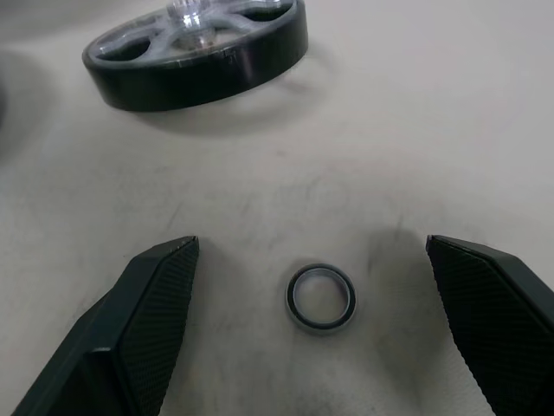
Q: Find the depth of the surface at <434, 399>. Answer in inches.
A: 3.2 in
Q: Please compute the straight-line distance between the surface at <434, 399> and the surface at <35, 132>. Answer in inches.
A: 6.9 in
Q: So how far away from us is the surface at <196, 84> in this picture? Answer in inches.
A: 4.7 in
Q: the surface at <107, 74> or the surface at <293, 273> nearer to camera
A: the surface at <293, 273>
Q: depth from camera for the surface at <132, 233>
Answer in inches.
A: 4.5 in
Q: What's the depth of the surface at <35, 132> in this frame? Answer in inches.
A: 5.7 in
Q: How far is the surface at <213, 150> from where the picture was taken? Answer in inches.
A: 5.3 in
Q: I want to know how far the surface at <132, 233> is from the surface at <293, 273>. Answer in inches.
A: 2.2 in
